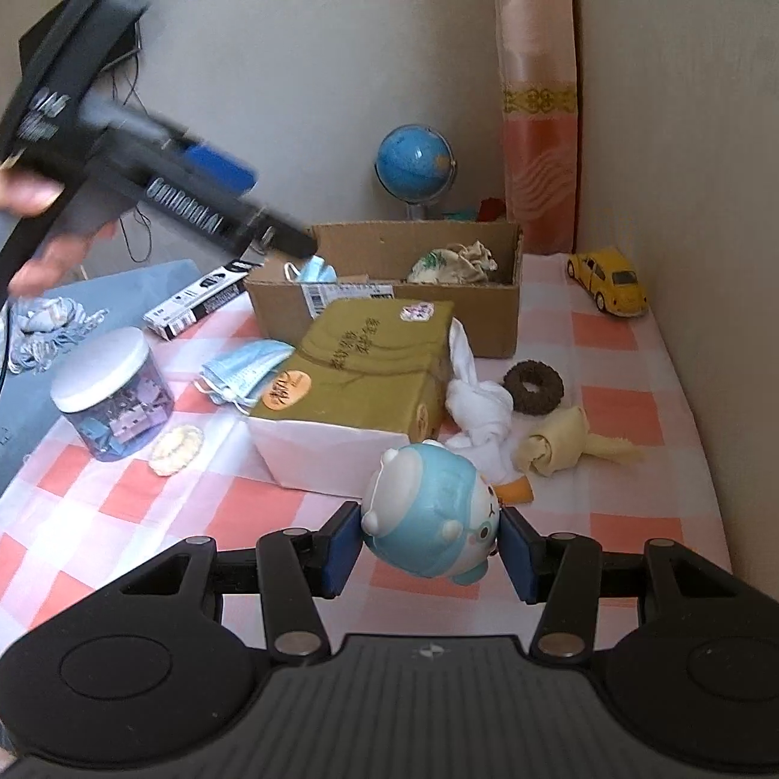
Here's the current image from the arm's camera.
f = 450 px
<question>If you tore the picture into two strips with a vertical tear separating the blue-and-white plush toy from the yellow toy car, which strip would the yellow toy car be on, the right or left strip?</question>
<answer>right</answer>
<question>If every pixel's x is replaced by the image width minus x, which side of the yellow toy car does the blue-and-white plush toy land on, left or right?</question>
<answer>right</answer>
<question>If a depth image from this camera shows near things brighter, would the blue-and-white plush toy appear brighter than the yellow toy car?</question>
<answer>yes</answer>
